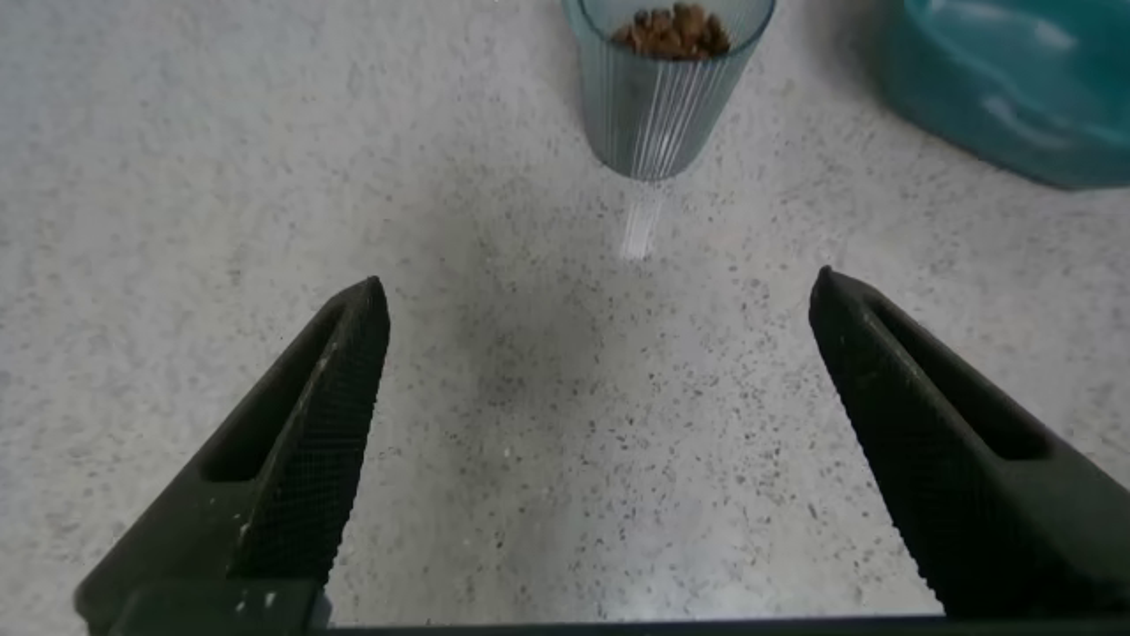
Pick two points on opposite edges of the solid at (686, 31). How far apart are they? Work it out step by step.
True span ≈ 5.9 cm
Edges: (617, 31), (724, 31)
Apparent span = 724 - 617 = 107 px
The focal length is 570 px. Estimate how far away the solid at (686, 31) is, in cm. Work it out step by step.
Depth = focal length * true span / apparent span = 570 * 5.9 / 107 = 31.4 cm
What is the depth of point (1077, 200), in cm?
32.3
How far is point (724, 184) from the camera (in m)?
0.334
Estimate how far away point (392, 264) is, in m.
0.328
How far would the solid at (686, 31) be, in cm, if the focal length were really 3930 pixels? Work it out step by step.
Depth = focal length * true span / apparent span = 3930 * 5.9 / 107 = 216.7 cm
